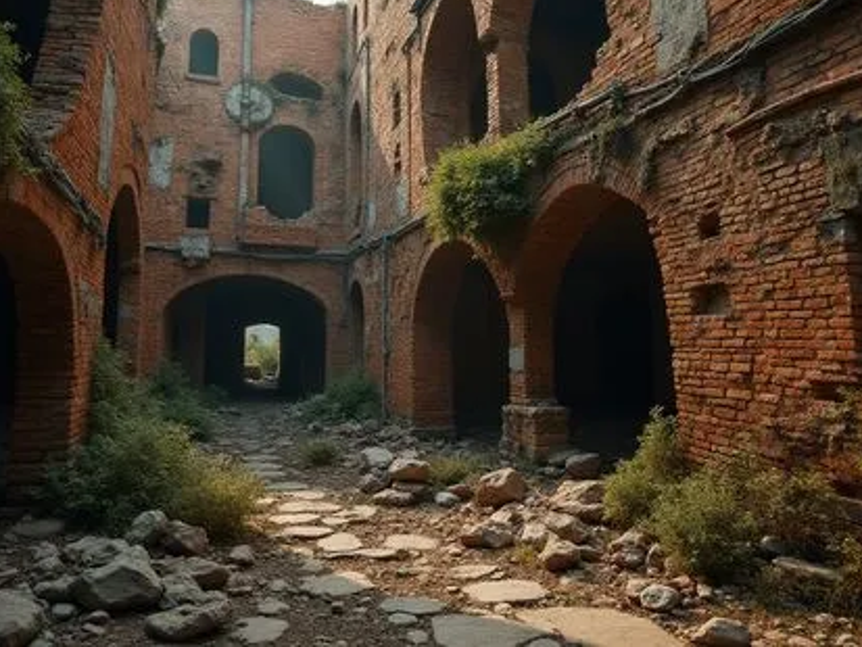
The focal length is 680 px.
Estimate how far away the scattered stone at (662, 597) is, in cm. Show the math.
Edges: (638, 597), (681, 597)
Real size ≈ 25.8 cm
Size in pixels = 681 - 638 = 43 px
Depth = focal length · real size / size in pixels = 680 · 25.8 / 43 = 408.0 cm
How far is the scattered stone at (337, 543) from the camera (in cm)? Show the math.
Edges: (316, 543), (361, 541)
Real size ≈ 37.1 cm
Size in pixels = √((361 - 316)² + (543 - 541)²) = 45 px
Depth = focal length · real size / size in pixels = 680 · 37.1 / 45 = 560.6 cm
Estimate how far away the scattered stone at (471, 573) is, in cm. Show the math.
Edges: (450, 574), (499, 568)
Real size ≈ 35.3 cm
Size in pixels = √((499 - 450)² + (574 - 568)²) = 49 px
Depth = focal length · real size / size in pixels = 680 · 35.3 / 49 = 489.9 cm
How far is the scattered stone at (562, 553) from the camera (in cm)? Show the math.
Edges: (537, 556), (581, 556)
Real size ≈ 31.1 cm
Size in pixels = 581 - 537 = 44 px
Depth = focal length · real size / size in pixels = 680 · 31.1 / 44 = 480.6 cm
